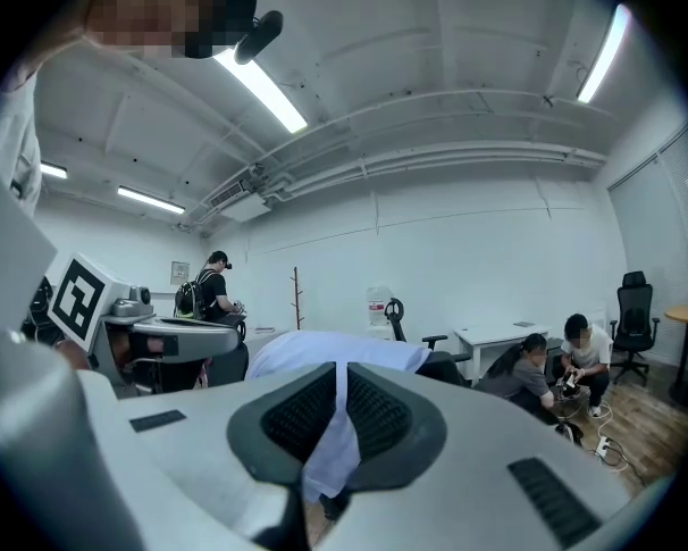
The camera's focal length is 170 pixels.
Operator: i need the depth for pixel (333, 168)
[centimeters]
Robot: 180.8 cm
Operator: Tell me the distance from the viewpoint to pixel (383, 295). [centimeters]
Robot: 192.6 cm
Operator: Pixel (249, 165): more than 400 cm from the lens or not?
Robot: no
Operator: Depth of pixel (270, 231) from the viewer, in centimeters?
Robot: 286.4 cm
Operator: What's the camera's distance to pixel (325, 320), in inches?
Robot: 89.9 in
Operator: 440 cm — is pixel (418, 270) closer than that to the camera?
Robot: yes
